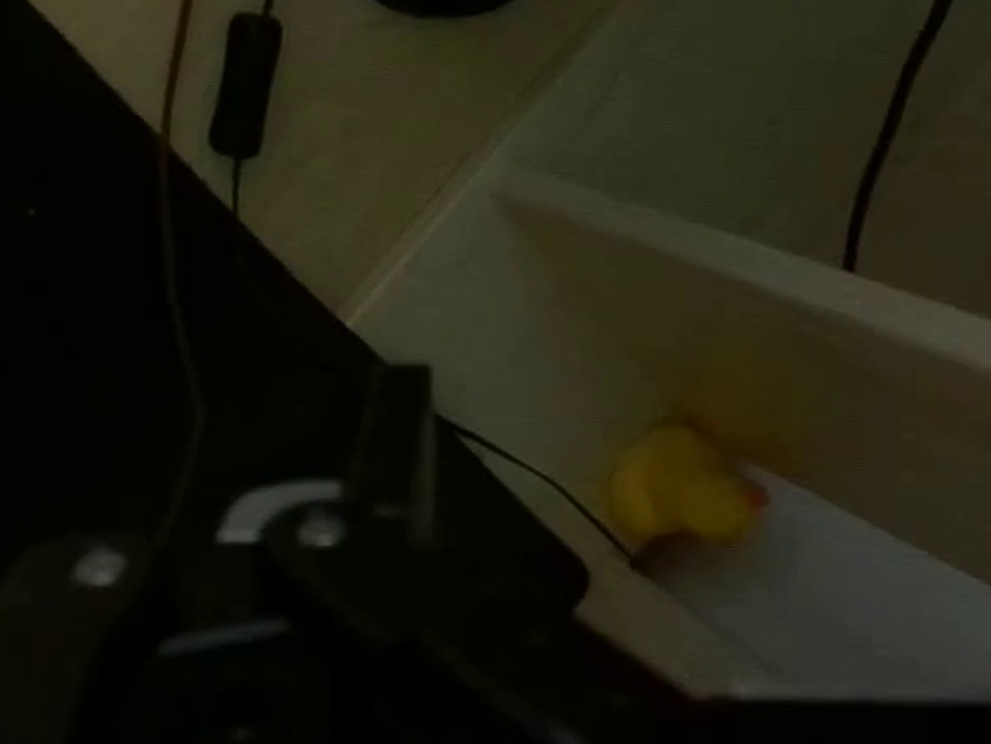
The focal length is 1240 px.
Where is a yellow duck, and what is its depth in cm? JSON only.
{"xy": [682, 486], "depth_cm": 67.0}
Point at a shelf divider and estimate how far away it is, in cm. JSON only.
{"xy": [907, 335], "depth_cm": 42.9}
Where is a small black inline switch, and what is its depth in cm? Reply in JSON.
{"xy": [244, 87], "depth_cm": 51.9}
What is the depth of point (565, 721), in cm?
8.3
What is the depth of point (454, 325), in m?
0.61
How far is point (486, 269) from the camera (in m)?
0.61
